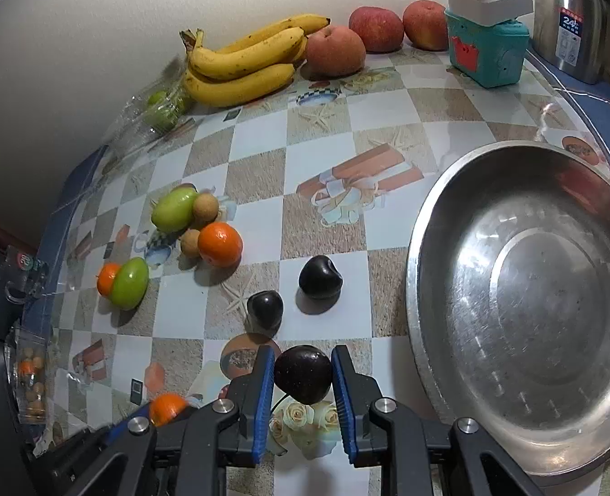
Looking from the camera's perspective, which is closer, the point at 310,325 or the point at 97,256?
the point at 310,325

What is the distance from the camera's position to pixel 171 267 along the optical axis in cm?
25.8

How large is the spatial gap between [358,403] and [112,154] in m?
0.624

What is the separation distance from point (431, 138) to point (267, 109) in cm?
19.4

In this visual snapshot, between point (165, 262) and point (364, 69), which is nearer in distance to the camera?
point (165, 262)

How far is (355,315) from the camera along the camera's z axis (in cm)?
18.1

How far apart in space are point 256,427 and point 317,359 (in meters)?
0.054

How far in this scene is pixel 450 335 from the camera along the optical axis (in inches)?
5.97

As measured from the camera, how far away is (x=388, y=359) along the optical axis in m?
0.162

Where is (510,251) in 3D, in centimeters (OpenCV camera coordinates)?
(14.9, -0.3, 16.2)

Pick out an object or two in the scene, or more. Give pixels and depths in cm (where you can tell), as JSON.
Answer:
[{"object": "loose oranges", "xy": [220, 243], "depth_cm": 20.7}, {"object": "steel basin", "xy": [540, 306]}, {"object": "teal box", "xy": [488, 52]}, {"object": "checked tablecloth", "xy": [324, 242], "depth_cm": 21.2}, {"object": "dark plum", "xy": [302, 371], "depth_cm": 11.7}]

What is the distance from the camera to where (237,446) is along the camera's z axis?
61 mm

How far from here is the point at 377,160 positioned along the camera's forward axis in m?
0.228

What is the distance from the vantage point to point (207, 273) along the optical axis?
0.778 feet

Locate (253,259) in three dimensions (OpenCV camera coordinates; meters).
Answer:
(-0.043, 0.009, 0.227)

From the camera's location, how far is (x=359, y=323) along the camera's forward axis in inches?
7.02

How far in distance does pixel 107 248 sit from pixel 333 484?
15.27 inches

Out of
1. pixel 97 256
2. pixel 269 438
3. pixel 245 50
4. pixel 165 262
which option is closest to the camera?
pixel 269 438
